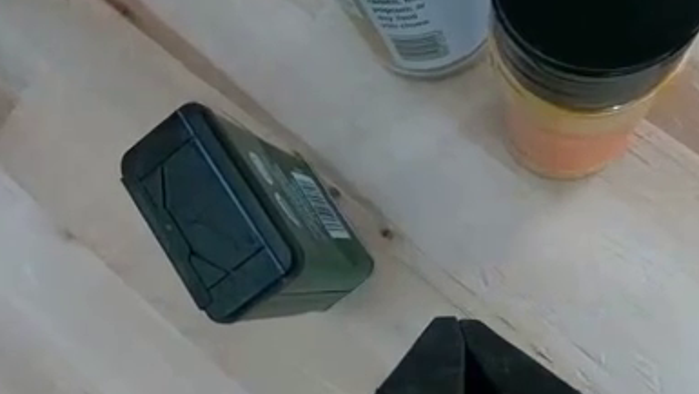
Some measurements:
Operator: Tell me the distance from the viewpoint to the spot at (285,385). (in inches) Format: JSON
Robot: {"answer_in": 9}
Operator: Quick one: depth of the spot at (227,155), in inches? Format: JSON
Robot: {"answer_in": 7}
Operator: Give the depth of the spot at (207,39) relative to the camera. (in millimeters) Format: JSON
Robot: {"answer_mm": 266}
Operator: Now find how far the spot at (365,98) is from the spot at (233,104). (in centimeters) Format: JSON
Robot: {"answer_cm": 6}
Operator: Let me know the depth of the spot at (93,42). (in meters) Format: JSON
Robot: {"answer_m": 0.28}
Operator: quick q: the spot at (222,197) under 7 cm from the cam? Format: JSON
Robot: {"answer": false}
